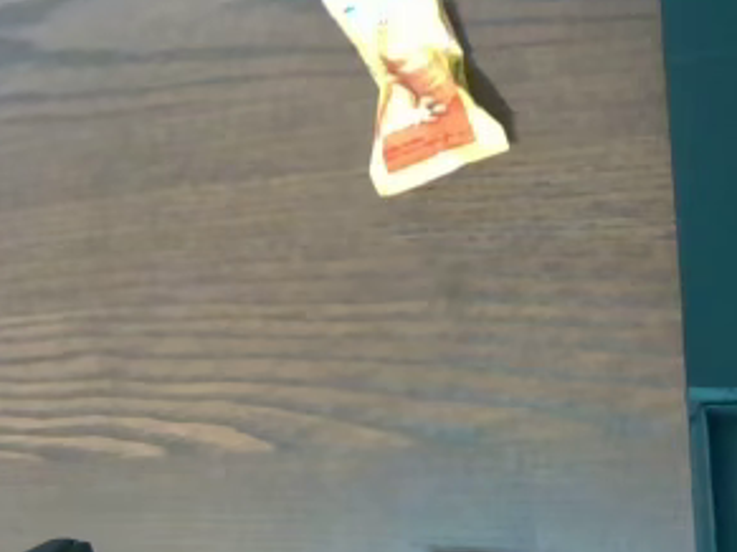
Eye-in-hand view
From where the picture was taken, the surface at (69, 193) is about 49 cm away.
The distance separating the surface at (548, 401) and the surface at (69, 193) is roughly 30 cm.
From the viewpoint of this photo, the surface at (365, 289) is 41 cm away.
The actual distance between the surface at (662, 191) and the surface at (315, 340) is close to 18 cm.
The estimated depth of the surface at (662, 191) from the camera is 37 cm.
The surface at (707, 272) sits 29 cm from the camera.
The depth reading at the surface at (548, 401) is 37 cm.
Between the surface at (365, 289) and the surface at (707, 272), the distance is 17 cm.
